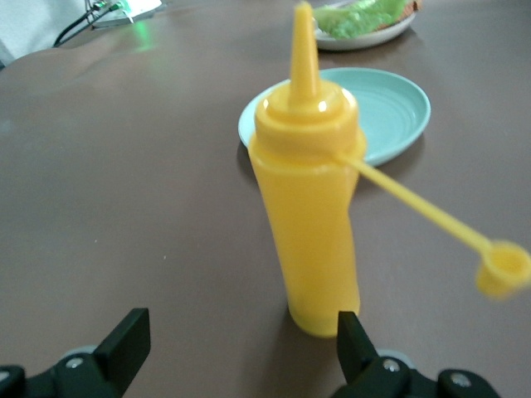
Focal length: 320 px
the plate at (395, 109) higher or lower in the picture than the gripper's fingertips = higher
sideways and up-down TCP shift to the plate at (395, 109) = right by 15 cm, up by 14 cm
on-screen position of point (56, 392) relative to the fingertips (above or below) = below
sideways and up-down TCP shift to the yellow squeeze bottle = right by 2 cm, up by 9 cm
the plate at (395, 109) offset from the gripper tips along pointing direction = 20 cm
